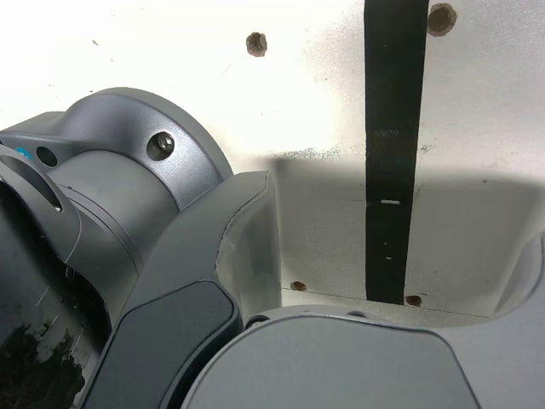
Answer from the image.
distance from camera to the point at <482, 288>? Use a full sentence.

Looking through the camera, the point at <482, 288> is about 0.161 meters away.

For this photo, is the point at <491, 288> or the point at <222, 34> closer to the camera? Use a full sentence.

Of the point at <491, 288> and the point at <222, 34>, the shallower in depth is the point at <222, 34>.

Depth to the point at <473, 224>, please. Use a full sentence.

The camera's distance to the point at <473, 224> comes out to 0.143 meters.

